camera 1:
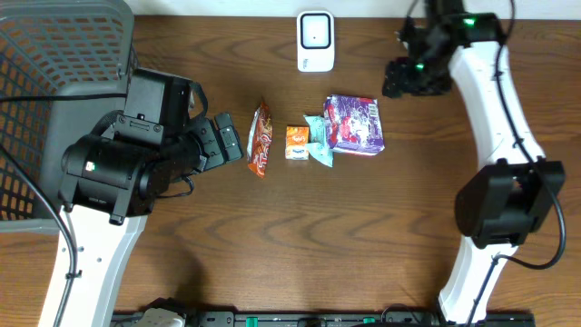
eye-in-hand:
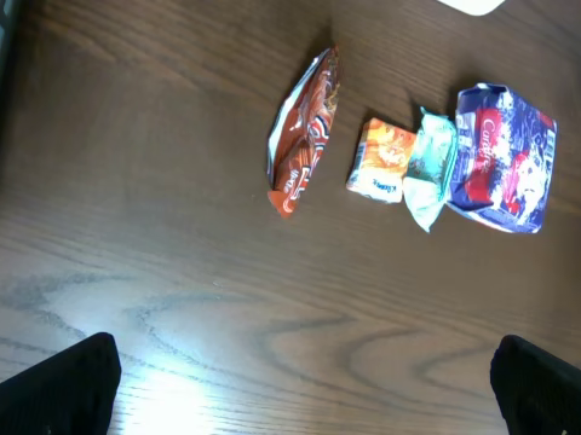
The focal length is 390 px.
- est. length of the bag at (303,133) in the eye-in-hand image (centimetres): 17
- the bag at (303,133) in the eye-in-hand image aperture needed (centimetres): 6
